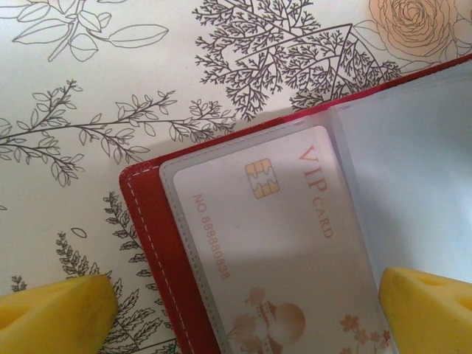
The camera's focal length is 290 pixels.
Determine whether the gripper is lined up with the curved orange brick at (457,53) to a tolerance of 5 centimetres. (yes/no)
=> I can't see the curved orange brick here.
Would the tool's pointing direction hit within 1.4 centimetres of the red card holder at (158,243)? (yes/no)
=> no
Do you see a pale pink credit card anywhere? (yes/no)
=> yes
